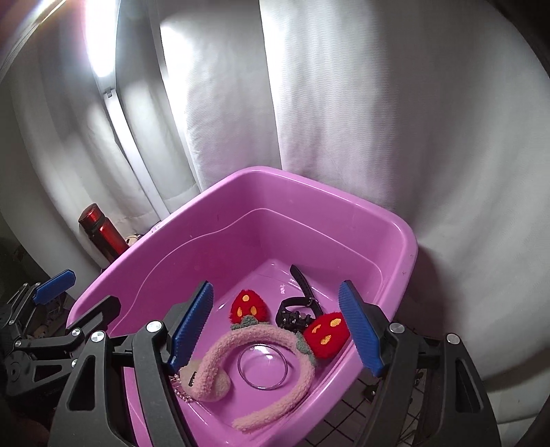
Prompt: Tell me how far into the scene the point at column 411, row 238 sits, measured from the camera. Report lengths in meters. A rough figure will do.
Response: roughly 0.17 meters

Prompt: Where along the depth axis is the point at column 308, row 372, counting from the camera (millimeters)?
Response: roughly 207 millimeters

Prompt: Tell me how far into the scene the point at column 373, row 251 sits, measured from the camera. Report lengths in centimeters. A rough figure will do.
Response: roughly 22 centimeters

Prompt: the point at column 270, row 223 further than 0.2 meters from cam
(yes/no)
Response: yes

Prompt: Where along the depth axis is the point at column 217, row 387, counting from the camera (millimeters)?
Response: roughly 222 millimeters

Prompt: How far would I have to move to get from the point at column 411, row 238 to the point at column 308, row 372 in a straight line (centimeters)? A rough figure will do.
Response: roughly 19 centimeters

